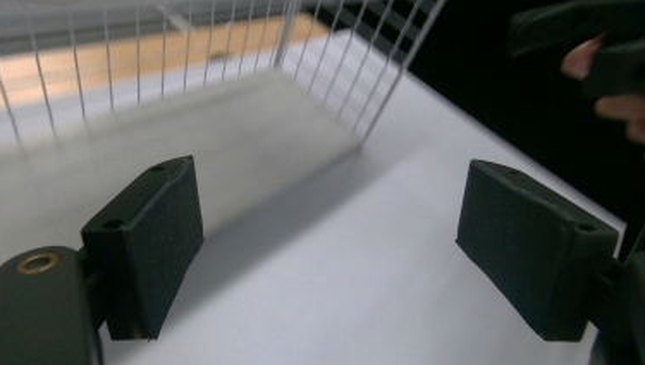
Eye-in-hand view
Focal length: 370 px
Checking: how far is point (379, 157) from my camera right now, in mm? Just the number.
433
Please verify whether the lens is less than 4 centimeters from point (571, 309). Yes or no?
no
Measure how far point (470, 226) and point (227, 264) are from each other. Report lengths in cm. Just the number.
21.4
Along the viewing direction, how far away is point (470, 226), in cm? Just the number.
10.7
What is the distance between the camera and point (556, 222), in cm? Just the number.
8.0
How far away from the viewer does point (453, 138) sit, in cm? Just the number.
51.7
